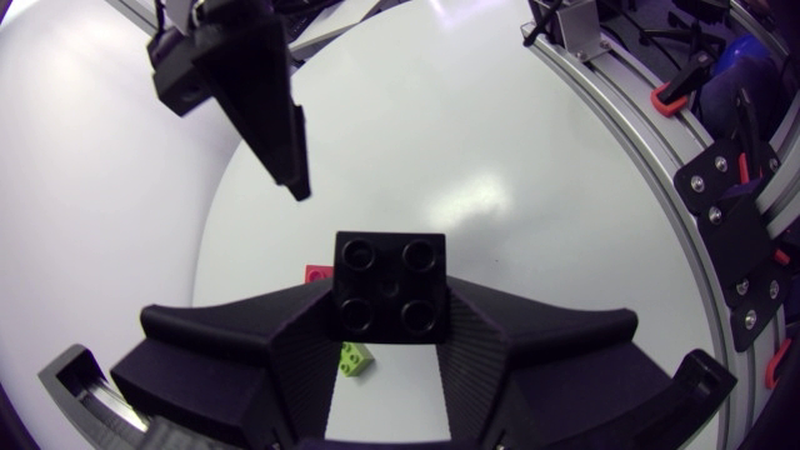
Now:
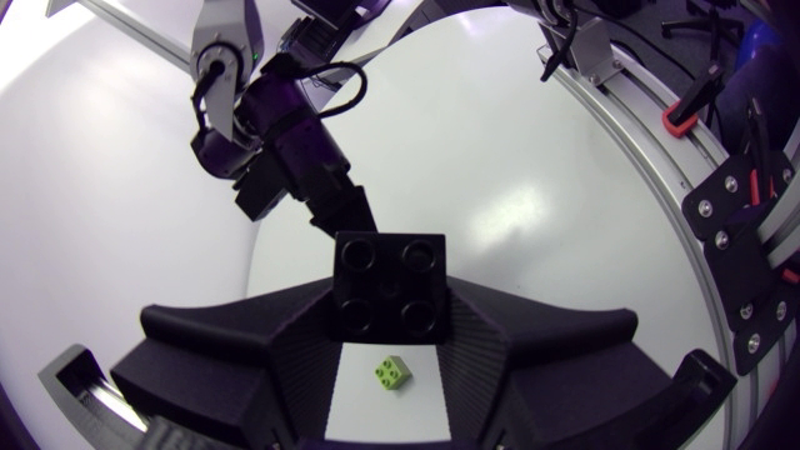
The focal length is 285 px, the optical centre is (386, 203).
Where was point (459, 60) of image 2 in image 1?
[434, 38]
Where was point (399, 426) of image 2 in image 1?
[364, 419]
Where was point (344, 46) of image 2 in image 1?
[314, 22]
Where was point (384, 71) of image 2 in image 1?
[351, 50]
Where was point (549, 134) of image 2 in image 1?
[527, 110]
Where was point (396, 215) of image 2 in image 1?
[359, 188]
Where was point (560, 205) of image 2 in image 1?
[540, 180]
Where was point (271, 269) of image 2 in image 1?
[224, 247]
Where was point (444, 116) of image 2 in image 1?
[415, 90]
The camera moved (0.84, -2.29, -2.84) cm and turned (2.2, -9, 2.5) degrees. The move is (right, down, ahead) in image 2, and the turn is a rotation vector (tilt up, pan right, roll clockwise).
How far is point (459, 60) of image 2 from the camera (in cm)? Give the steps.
In image 1: (434, 38)
Lens distortion: too large to triangulate
Estimated depth ≈ 48.5 cm
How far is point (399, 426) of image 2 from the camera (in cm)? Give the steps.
In image 1: (364, 419)
Lens distortion: too large to triangulate
Estimated depth ≈ 25.5 cm
